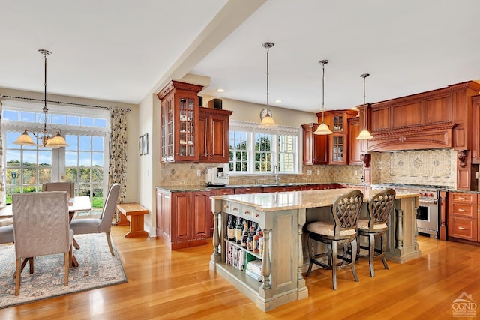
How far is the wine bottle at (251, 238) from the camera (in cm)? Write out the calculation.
Edge pixels: (252, 226), (249, 250)
True size ~ 25.2 cm
Size in pixels = sqrt((252 - 249)**2 + (250 - 226)**2) = 24 px
Focal length ~ 280 px
Distance from the camera = focal length * true size / size in pixels = 280 * 25.2 / 24 = 294.0 cm
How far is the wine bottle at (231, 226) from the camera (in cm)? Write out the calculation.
Edge pixels: (230, 215), (230, 240)
True size ~ 28.4 cm
Size in pixels = 240 - 215 = 25 px
Distance from the camera = focal length * true size / size in pixels = 280 * 28.4 / 25 = 318.1 cm
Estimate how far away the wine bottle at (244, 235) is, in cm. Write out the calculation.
Edge pixels: (247, 220), (243, 247)
True size ~ 28.9 cm
Size in pixels = sqrt((247 - 243)**2 + (247 - 220)**2) = 27 px
Distance from the camera = focal length * true size / size in pixels = 280 * 28.9 / 27 = 299.7 cm
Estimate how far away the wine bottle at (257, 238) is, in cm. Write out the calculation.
Edge pixels: (259, 226), (253, 252)
True size ~ 26.0 cm
Size in pixels = sqrt((259 - 253)**2 + (252 - 226)**2) = 27 px
Distance from the camera = focal length * true size / size in pixels = 280 * 26.0 / 27 = 269.6 cm
